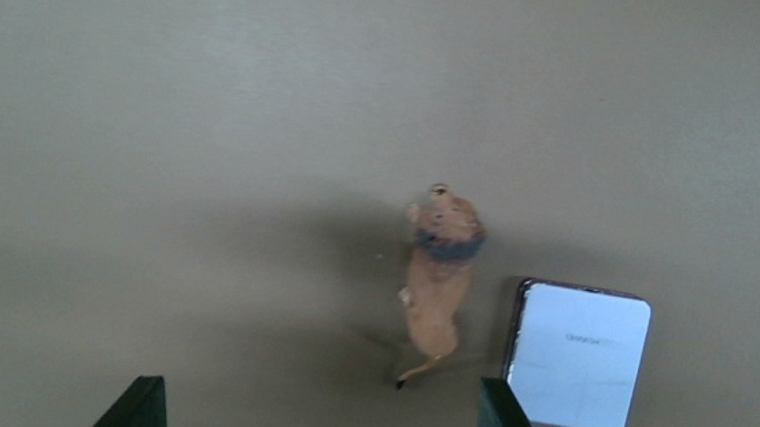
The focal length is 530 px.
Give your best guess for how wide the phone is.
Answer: 7.5cm
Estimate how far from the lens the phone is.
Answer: 30.8cm
